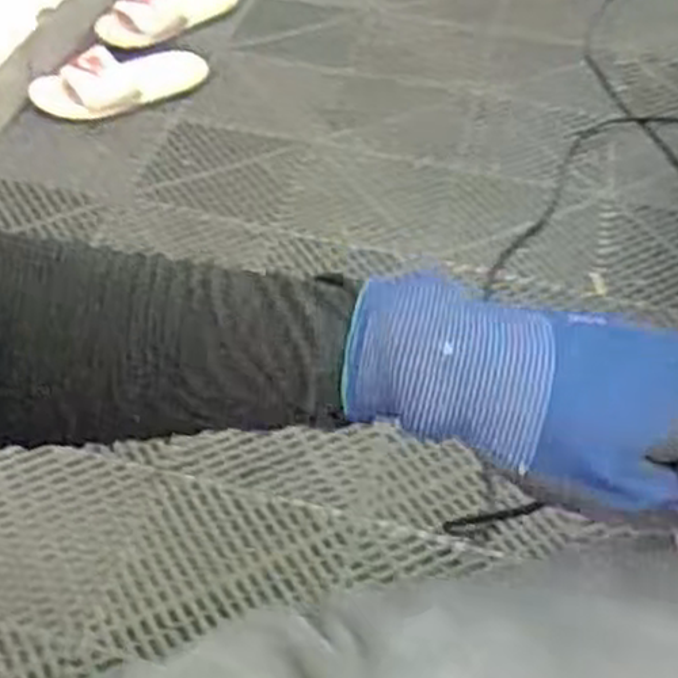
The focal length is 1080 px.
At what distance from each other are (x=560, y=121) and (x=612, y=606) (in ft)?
3.713

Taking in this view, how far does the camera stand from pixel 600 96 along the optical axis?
1515mm

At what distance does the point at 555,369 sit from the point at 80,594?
639 millimetres

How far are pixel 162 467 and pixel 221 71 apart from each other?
0.674m

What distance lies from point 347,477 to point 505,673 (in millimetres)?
589

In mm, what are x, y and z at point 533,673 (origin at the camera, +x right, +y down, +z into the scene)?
(77, 133, 433)

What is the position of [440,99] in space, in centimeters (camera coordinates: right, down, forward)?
(13.8, -32.7, 147.2)

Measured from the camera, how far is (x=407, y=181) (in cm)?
138.8

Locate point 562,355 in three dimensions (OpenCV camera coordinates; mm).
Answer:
(84, 6, 411)

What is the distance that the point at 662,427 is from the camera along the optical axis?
0.400m

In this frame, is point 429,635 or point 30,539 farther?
point 30,539

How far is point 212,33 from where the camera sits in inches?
60.09

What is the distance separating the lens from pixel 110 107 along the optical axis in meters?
1.386

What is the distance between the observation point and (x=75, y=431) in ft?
1.493

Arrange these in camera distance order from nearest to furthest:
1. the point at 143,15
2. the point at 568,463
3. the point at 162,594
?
1. the point at 568,463
2. the point at 162,594
3. the point at 143,15

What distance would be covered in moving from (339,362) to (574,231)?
0.959 metres

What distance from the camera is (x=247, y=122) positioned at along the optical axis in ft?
4.665

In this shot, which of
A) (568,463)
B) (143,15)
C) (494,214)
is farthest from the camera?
(143,15)

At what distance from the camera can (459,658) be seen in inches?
17.23

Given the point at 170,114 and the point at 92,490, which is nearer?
the point at 92,490

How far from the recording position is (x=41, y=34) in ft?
4.879

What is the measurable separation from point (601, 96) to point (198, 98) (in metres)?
0.560
